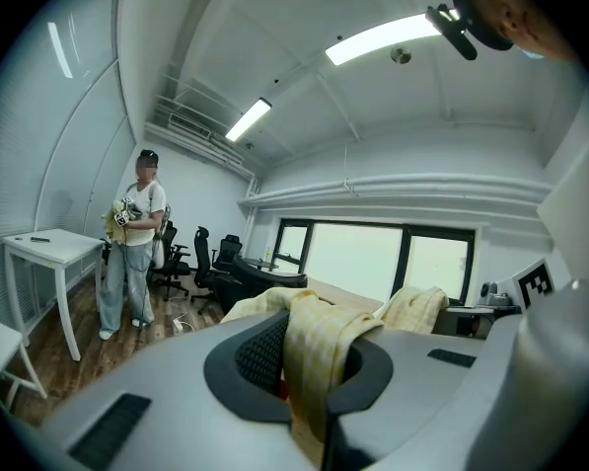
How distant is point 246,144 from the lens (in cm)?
292.6

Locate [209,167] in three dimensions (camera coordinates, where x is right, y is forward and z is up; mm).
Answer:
(-2243, 3468, 1825)

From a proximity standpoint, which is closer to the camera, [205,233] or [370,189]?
[370,189]

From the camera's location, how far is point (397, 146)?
1.89m

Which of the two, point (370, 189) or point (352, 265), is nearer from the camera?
point (370, 189)

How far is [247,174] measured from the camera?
12.841 ft

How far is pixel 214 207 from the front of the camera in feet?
12.03

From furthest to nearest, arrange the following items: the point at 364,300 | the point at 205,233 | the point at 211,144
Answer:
1. the point at 211,144
2. the point at 205,233
3. the point at 364,300

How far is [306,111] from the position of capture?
7.443 feet

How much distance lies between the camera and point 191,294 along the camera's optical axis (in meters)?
2.24

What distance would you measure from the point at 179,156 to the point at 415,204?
190.48 inches

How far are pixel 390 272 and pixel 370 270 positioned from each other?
312mm

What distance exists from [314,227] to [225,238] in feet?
7.39

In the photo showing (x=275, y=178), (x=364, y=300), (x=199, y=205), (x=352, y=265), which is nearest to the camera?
(x=364, y=300)

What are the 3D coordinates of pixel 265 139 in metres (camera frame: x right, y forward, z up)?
(-0.698, 3.309, 2.372)

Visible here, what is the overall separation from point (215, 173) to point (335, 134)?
3.12 meters

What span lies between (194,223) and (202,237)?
1.69 m

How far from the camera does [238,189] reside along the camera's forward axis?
4107mm

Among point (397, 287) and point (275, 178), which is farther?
point (275, 178)

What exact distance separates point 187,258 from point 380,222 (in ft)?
14.01

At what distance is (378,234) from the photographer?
2264mm

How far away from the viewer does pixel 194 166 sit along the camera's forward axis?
10.465ft

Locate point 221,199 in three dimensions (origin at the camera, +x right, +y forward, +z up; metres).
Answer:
(-1.984, 3.782, 0.979)
